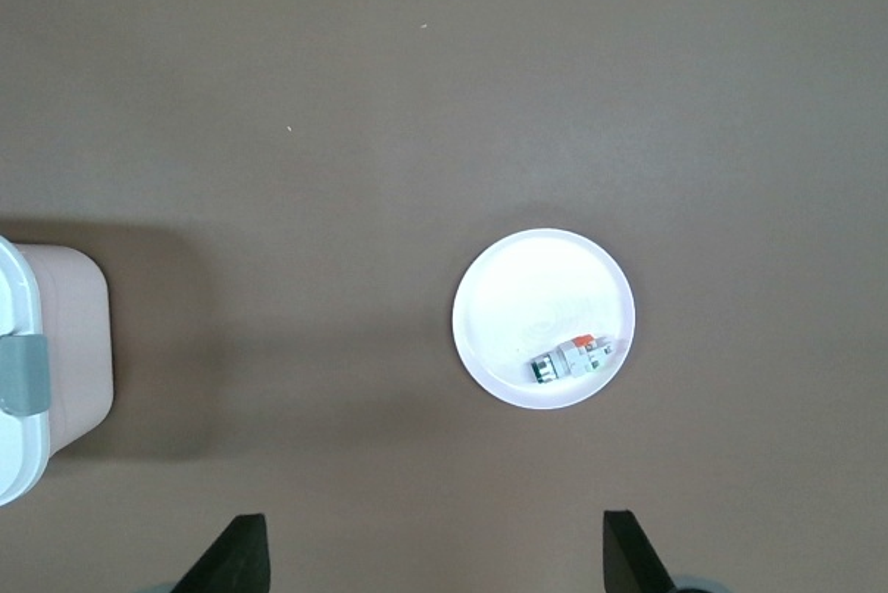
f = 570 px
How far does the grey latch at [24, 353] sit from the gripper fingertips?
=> roughly 44.5 cm
